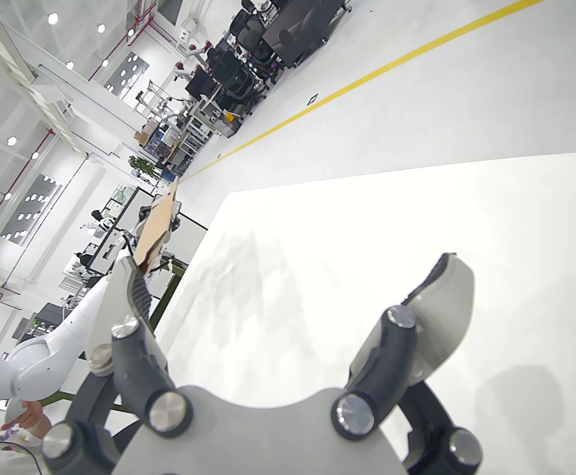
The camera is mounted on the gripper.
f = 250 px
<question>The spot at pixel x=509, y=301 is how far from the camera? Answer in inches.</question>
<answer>7.4 inches</answer>
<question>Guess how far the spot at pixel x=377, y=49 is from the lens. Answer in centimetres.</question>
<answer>204.7 centimetres</answer>
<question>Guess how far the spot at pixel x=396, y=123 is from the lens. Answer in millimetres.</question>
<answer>1405 millimetres</answer>
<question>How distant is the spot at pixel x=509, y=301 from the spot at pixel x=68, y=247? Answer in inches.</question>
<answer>281.9 inches</answer>
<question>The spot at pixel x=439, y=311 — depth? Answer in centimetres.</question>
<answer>7.6 centimetres</answer>
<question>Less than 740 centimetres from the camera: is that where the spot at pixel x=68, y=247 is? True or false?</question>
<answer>True</answer>
